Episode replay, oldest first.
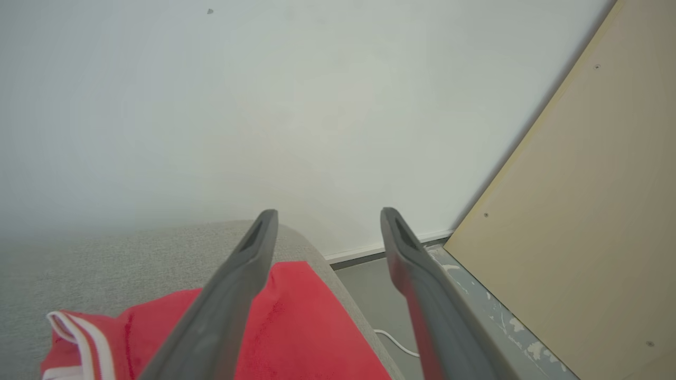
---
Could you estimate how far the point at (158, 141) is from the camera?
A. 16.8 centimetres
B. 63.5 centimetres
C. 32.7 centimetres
C. 32.7 centimetres
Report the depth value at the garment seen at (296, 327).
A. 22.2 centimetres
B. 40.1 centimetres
A. 22.2 centimetres
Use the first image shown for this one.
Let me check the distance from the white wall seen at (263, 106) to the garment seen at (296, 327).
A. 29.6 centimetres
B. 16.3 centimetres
A. 29.6 centimetres
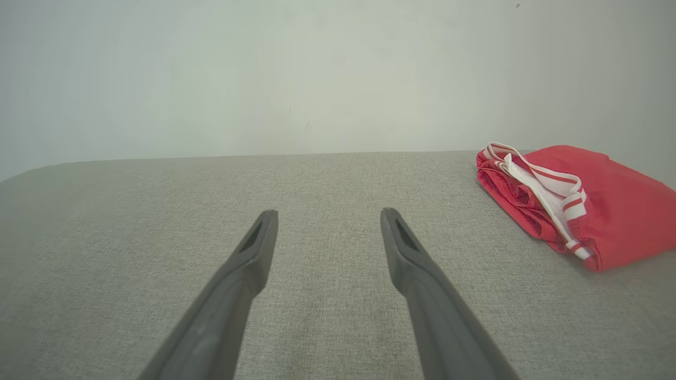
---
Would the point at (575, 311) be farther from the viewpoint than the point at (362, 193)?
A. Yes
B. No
B. No
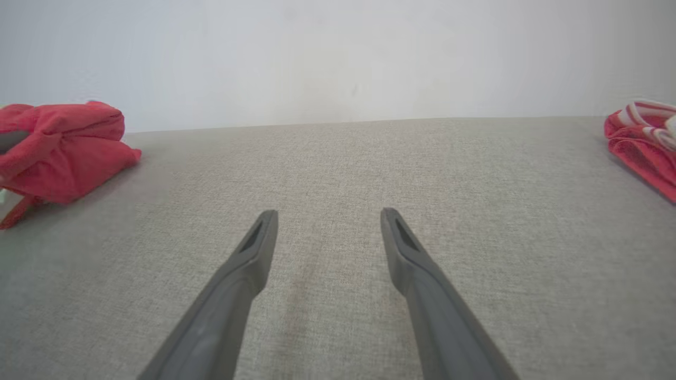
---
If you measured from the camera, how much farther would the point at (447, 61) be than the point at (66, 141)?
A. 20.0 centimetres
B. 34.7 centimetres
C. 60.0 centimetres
A. 20.0 centimetres
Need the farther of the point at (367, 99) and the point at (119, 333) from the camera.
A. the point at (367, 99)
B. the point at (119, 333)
A. the point at (367, 99)
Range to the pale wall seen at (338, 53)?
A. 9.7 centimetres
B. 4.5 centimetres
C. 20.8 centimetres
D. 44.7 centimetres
D. 44.7 centimetres
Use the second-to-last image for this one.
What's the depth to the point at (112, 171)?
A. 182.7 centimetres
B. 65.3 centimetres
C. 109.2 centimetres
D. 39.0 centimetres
D. 39.0 centimetres
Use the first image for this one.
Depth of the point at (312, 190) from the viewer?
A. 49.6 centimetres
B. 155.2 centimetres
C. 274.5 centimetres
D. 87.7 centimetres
A. 49.6 centimetres
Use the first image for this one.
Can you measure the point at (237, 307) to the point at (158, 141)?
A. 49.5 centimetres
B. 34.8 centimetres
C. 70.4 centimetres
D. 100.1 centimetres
B. 34.8 centimetres
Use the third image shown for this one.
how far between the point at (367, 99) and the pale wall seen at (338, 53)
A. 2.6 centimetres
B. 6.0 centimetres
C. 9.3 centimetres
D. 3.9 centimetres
C. 9.3 centimetres
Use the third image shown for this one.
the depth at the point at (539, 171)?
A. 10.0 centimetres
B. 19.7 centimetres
B. 19.7 centimetres
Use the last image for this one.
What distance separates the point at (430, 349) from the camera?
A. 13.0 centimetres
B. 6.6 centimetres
B. 6.6 centimetres
